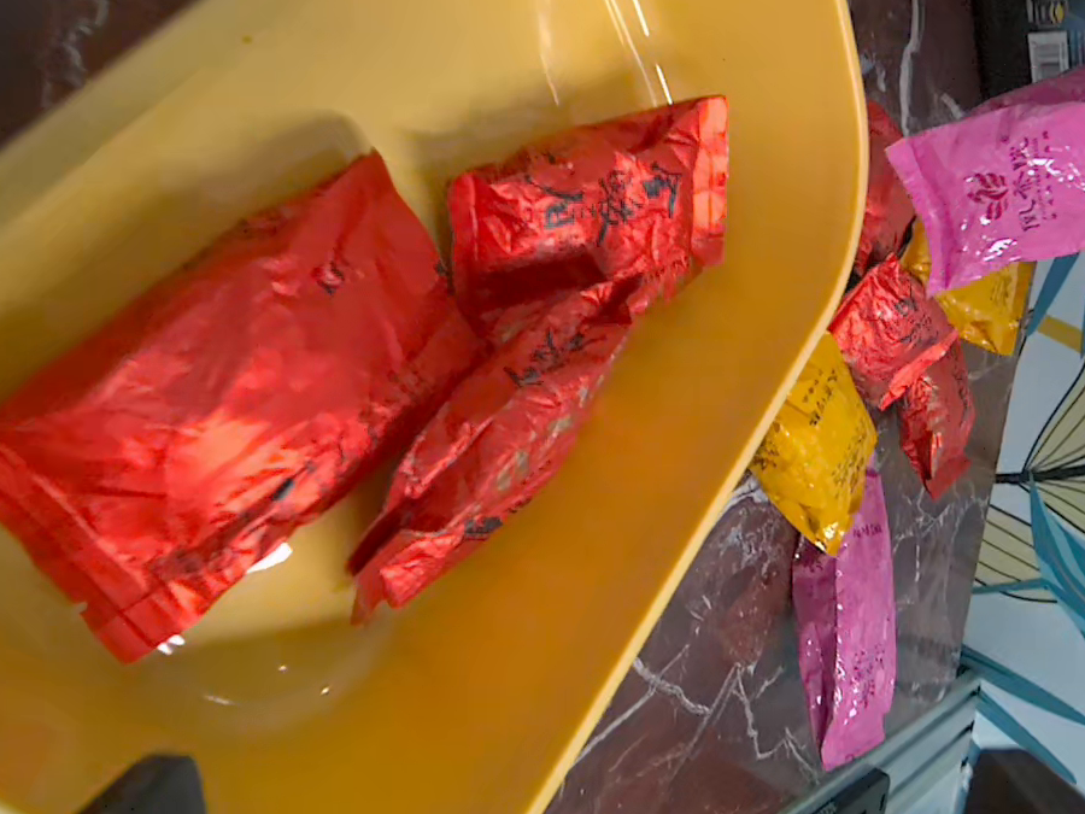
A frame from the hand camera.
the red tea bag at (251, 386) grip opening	5 cm
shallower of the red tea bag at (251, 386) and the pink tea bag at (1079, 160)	the red tea bag
